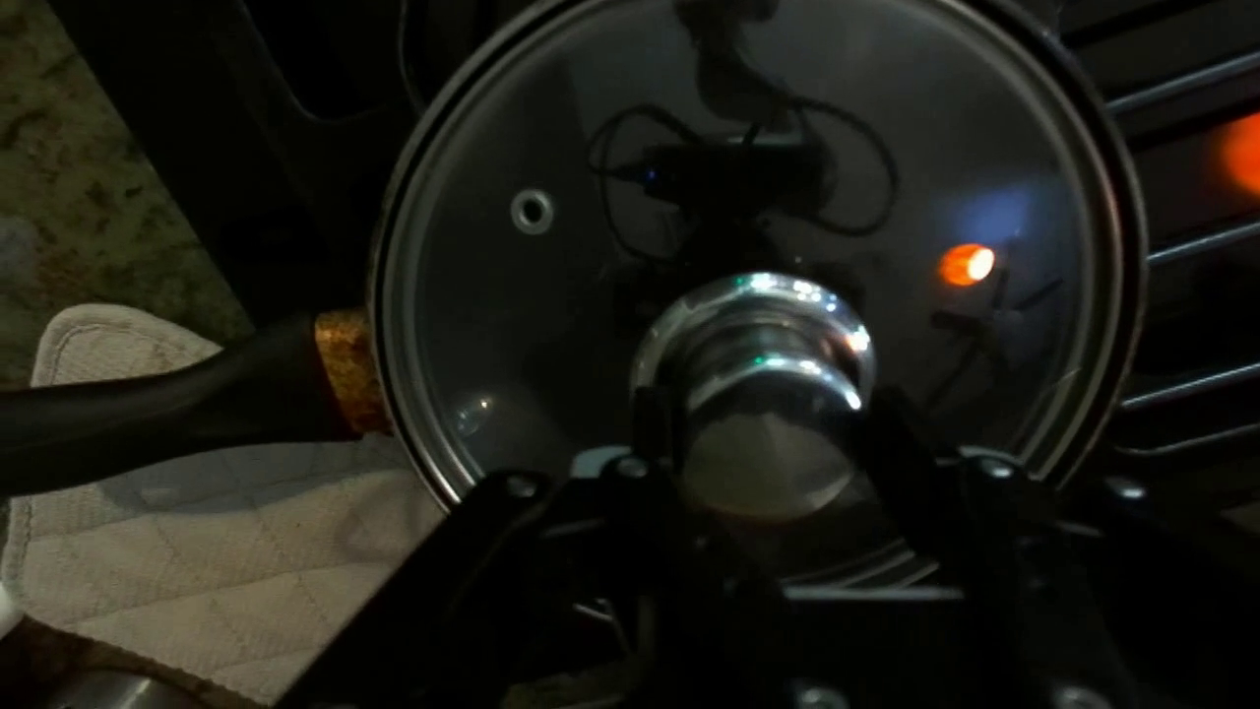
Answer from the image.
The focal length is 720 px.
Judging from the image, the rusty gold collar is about 4 centimetres long.
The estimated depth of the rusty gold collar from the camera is 19 centimetres.
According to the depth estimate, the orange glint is 18 centimetres from the camera.
